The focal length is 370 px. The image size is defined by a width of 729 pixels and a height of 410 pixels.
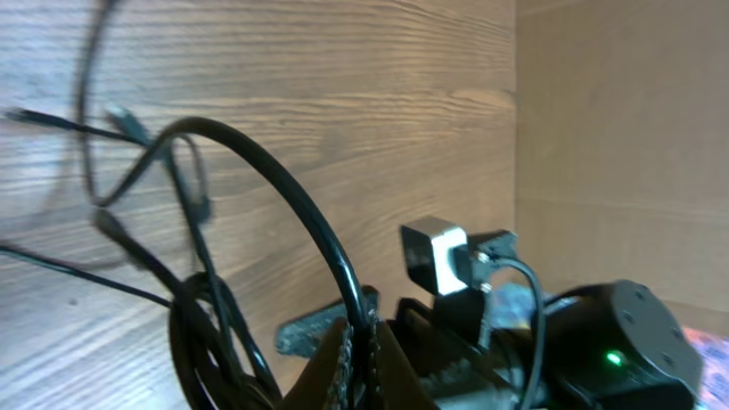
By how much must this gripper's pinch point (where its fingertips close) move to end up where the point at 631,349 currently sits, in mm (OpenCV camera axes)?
(145, 44, 104)

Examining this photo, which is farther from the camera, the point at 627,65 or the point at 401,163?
the point at 627,65

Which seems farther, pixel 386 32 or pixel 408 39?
pixel 408 39

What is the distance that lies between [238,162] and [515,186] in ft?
2.194

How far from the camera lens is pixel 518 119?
80.2cm

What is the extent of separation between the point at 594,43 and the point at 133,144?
0.757 metres

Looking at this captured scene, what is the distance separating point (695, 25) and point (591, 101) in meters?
0.173

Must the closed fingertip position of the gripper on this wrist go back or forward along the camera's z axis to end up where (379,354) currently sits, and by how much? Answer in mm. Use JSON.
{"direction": "back", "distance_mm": 24}

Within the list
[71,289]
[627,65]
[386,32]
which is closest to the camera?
[71,289]

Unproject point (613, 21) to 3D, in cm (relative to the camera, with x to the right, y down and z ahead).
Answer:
(43.7, -32.5, 64.6)

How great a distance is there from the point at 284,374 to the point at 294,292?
97mm

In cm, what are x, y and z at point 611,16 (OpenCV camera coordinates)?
(43.4, -33.4, 64.8)

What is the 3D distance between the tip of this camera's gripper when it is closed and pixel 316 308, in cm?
37.5

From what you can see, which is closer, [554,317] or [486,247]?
[486,247]

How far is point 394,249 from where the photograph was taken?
21.73 inches

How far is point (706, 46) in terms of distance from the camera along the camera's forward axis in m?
0.575

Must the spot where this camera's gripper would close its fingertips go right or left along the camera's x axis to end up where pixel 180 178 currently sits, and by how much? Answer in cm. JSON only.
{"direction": "left", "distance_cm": 16.2}

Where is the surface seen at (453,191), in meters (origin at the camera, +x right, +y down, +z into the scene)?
(0.156, -0.024, 0.654)

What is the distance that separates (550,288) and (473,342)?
730 millimetres

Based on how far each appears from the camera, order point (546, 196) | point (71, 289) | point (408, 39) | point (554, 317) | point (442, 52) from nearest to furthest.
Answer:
point (554, 317), point (71, 289), point (408, 39), point (442, 52), point (546, 196)

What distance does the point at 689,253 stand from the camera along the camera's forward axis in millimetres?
654

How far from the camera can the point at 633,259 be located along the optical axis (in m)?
0.715

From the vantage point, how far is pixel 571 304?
0.774 feet

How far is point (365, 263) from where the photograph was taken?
509mm

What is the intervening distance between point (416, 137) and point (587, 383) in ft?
1.328

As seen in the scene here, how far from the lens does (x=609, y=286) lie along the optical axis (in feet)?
0.743

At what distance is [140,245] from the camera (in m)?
0.309
